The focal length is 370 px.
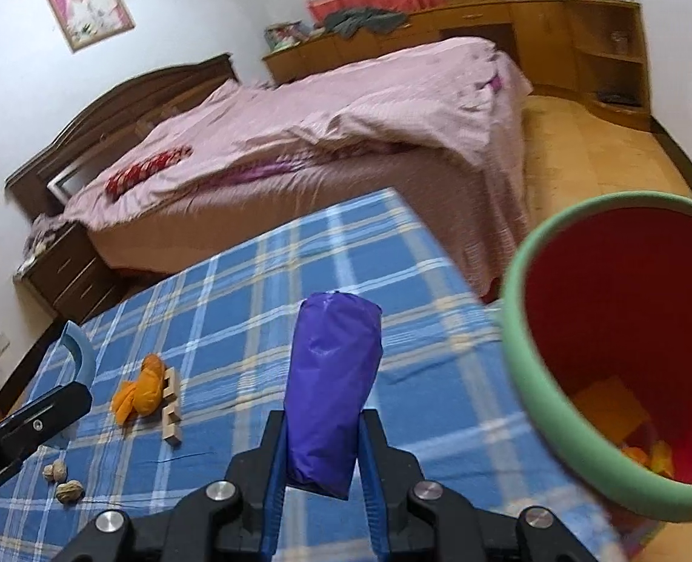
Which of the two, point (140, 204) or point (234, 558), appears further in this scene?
point (140, 204)

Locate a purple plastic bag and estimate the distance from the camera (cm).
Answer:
(332, 384), 11.6 cm

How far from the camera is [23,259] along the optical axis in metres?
1.510

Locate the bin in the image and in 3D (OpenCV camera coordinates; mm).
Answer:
(550, 379), at (103, 45, 160)

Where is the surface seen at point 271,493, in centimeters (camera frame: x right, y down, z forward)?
(-1.6, 4.7, 7.2)

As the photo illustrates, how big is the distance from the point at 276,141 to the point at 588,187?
1.242 metres

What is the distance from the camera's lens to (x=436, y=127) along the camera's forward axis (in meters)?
0.703

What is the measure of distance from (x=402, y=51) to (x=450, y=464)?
2363mm

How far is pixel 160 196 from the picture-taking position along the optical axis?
1228 mm

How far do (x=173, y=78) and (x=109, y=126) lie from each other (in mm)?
676

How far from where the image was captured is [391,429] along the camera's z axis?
7.73 inches

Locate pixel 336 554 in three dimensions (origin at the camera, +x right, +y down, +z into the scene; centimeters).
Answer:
(-0.3, 13.3, 14.6)

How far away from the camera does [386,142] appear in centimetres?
78.6

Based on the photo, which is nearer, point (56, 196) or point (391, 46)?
point (56, 196)

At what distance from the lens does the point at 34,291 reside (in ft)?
4.665

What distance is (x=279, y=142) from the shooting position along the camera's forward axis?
37.28 inches

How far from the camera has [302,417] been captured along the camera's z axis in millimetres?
109

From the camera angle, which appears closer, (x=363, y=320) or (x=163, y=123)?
(x=363, y=320)

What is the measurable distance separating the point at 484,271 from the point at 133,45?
9.176 ft
